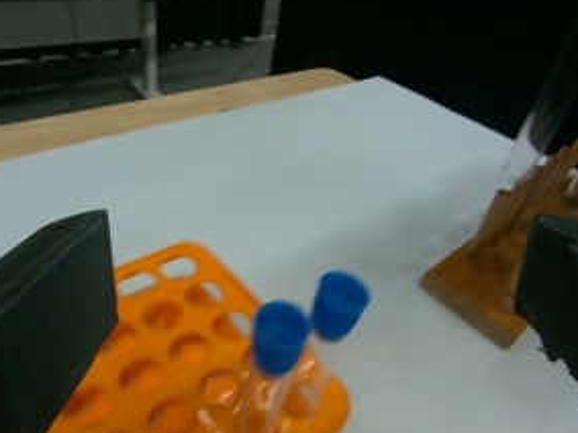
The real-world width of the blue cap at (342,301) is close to 0.014 meters.
